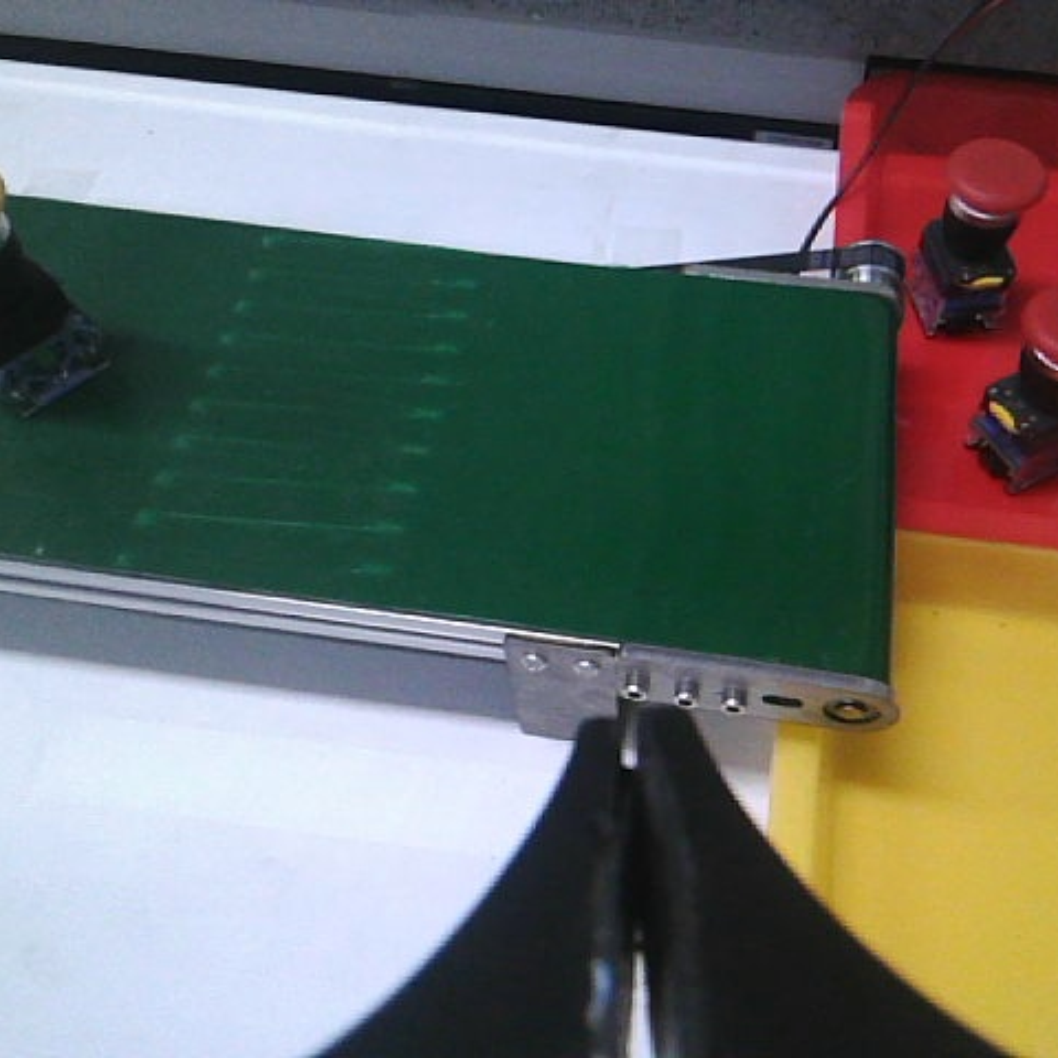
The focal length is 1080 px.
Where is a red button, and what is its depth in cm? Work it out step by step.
Position in the image: (997, 177)
Edge pixels: (948, 177), (1045, 177)
Apparent size = 1045 - 948 = 97 px
True size: about 3.5 cm
Distance = focal length * true size / apparent size = 1080 * 3.5 / 97 = 39.0 cm
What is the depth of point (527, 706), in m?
0.346
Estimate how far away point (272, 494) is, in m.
0.335
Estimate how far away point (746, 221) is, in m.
0.506
